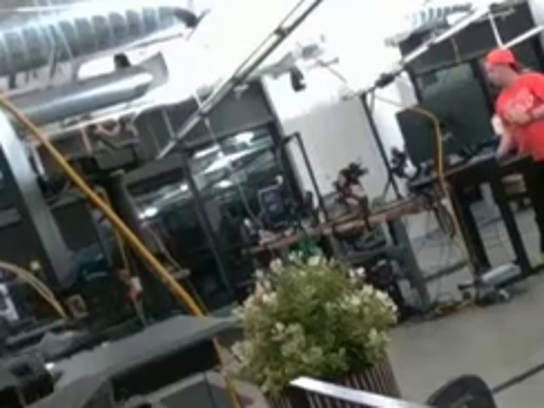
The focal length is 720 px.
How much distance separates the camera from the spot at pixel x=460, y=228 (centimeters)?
The depth is 467.4 cm.
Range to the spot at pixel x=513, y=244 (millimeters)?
The depth is 4616 mm.
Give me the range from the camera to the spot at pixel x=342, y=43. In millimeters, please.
Maybe 5237 mm.
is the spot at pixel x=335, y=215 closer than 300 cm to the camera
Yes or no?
no
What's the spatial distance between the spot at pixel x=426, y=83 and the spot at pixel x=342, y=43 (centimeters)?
Just about 67.5 cm.
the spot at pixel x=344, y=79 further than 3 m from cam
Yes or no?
yes
